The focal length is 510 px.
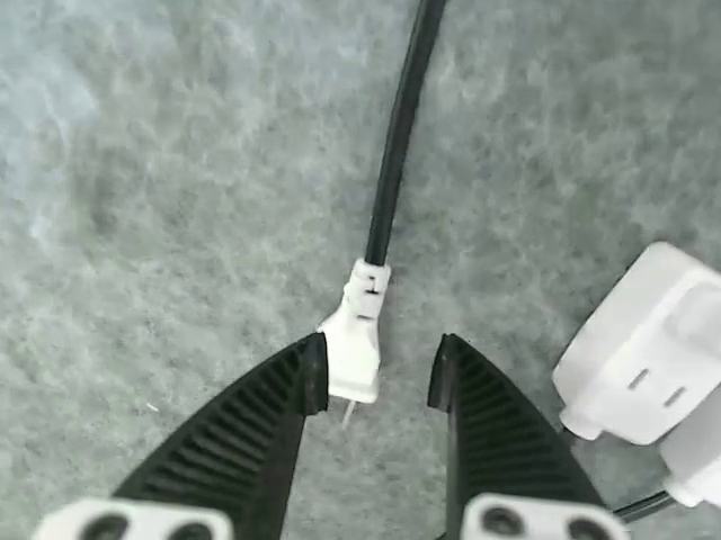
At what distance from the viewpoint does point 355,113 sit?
0.123m

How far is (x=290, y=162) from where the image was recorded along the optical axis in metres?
0.128

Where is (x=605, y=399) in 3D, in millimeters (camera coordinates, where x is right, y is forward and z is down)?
(64, 132, 35)

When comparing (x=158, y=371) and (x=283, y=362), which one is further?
(x=158, y=371)

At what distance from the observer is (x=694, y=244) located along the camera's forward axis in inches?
5.26

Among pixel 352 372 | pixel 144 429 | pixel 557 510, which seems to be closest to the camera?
pixel 557 510

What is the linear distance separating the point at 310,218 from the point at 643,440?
10.7 cm

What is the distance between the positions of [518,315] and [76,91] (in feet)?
0.416

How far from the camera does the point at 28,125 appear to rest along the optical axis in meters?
0.125

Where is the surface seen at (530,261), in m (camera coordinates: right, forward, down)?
(0.047, 0.137, -0.001)

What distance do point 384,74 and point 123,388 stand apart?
11.9 cm

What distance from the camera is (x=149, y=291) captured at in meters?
0.143

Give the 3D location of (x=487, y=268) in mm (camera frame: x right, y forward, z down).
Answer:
(36, 138, 1)

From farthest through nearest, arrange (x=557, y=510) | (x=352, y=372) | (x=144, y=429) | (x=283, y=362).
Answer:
1. (x=144, y=429)
2. (x=352, y=372)
3. (x=283, y=362)
4. (x=557, y=510)

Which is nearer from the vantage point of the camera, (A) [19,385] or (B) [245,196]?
(B) [245,196]

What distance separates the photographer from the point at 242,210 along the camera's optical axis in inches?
5.25

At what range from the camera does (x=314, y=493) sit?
0.172 metres

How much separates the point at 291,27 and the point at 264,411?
3.31 inches

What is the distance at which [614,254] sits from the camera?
5.33 inches

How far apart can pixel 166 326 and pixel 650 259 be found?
0.132 metres

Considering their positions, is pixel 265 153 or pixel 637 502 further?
pixel 637 502

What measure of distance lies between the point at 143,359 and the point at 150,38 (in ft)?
0.291

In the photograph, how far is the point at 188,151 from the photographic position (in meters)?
0.127
